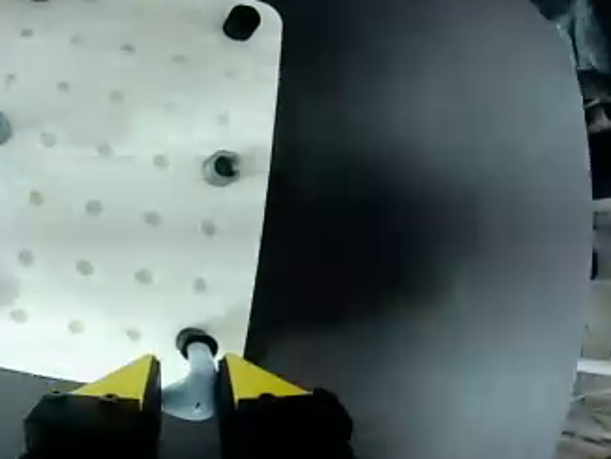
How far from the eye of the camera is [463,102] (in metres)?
0.224

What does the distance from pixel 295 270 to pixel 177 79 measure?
0.086 metres

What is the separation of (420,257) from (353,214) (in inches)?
1.85

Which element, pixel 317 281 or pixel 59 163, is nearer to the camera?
pixel 59 163

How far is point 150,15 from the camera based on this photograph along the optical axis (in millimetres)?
128

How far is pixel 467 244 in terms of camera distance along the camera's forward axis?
214mm

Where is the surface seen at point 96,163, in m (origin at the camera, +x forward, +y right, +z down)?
(0.117, -0.068, -0.022)

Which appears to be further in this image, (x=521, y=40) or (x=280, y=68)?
(x=521, y=40)

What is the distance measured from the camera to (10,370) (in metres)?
0.102

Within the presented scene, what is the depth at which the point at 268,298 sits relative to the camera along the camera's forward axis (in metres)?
0.151

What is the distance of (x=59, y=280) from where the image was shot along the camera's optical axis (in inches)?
4.28

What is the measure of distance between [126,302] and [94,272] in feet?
0.048

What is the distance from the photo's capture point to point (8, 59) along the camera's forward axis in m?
0.101

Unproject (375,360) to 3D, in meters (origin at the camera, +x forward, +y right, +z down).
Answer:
(0.177, 0.035, 0.060)

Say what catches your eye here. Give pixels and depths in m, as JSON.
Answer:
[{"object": "pale-blue earbud", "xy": [190, 396], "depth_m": 0.092}]

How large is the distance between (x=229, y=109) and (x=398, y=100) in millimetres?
95

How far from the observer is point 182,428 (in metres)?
0.132

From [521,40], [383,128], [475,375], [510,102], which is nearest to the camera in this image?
[383,128]
